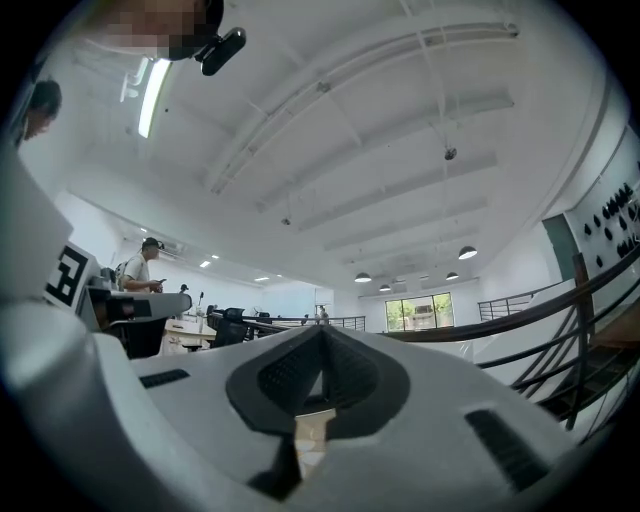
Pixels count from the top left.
the point at x=213, y=325 depth value = 2.36 m.
the point at x=367, y=209 depth estimate = 3.73 m.
the point at x=239, y=168 depth (from camera) = 2.30 m.
depth of the point at x=362, y=194 = 3.33 m.
estimated depth of the point at x=383, y=181 = 2.92 m.
est. distance the point at x=383, y=181 to the point at x=239, y=168 = 2.86 m.
